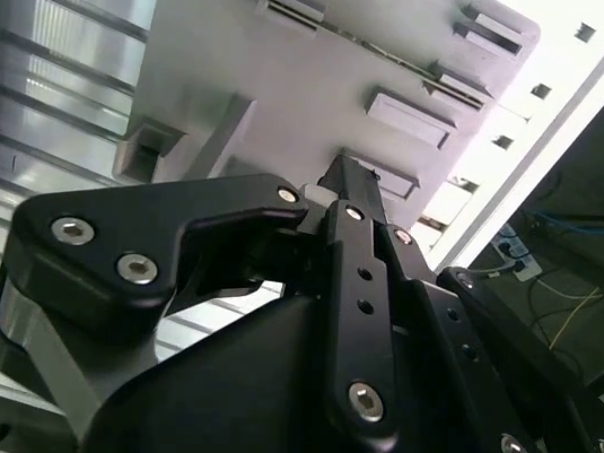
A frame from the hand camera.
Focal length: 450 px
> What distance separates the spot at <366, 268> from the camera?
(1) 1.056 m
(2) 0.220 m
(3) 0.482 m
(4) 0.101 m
4
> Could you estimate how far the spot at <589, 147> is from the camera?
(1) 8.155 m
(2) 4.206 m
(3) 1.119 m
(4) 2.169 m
3
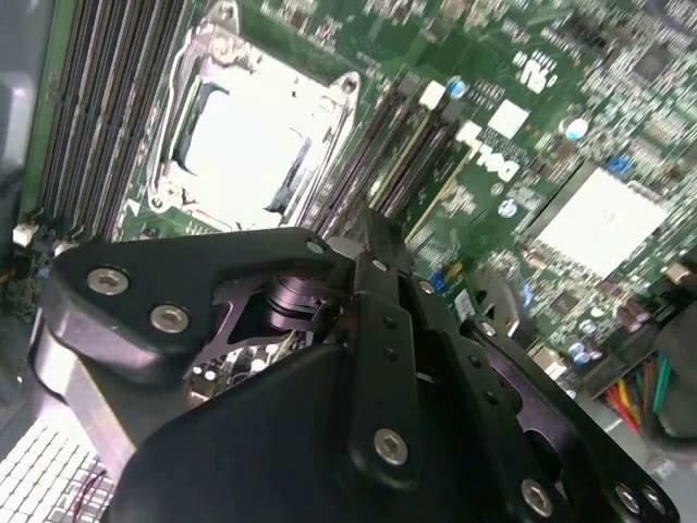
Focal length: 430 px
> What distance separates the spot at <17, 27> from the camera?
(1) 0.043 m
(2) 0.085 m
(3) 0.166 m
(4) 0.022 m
3
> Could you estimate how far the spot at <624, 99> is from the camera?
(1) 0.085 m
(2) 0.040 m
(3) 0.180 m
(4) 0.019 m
3
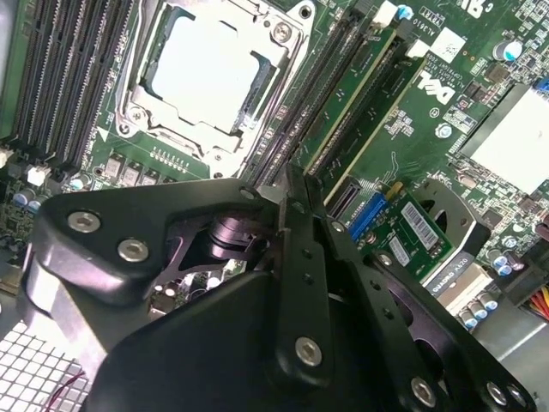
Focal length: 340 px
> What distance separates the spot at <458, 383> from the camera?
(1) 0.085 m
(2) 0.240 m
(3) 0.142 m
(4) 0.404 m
1
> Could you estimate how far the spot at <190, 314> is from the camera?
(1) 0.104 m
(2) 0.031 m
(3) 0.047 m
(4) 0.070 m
4
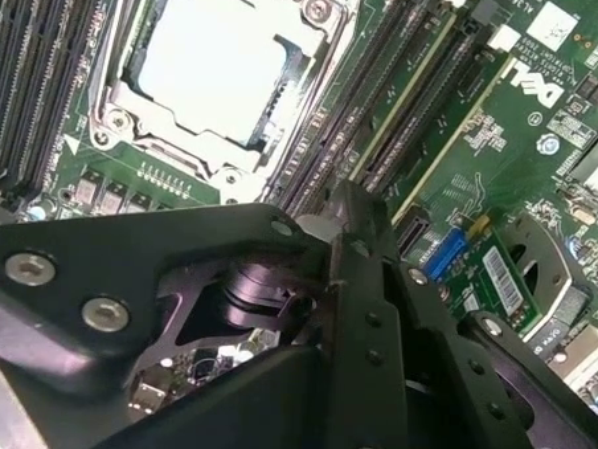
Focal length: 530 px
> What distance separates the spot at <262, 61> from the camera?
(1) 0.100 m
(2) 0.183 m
2
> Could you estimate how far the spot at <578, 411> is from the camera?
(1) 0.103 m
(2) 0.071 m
1
